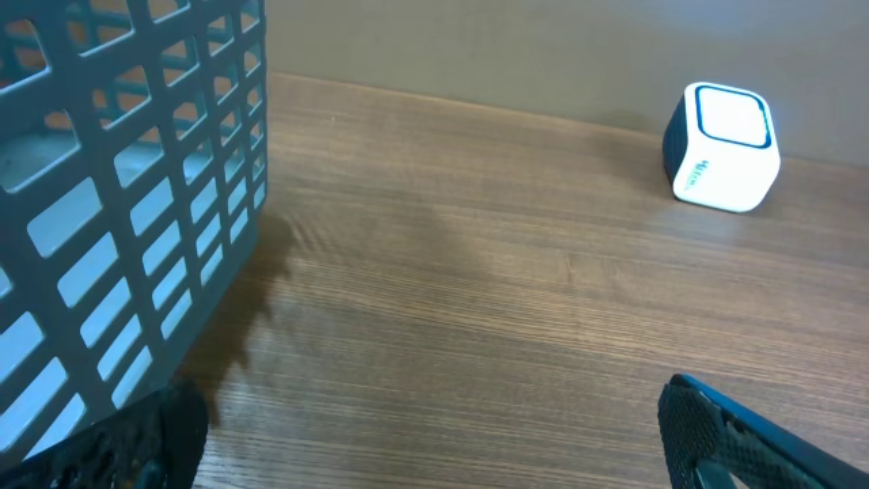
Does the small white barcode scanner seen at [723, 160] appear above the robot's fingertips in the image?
yes
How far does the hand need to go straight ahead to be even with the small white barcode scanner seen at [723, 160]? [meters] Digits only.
0.346
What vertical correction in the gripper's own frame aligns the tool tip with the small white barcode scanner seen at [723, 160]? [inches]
down: 1.6
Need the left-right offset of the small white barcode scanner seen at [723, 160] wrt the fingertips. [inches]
right: 11.0
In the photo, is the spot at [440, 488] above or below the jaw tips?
below
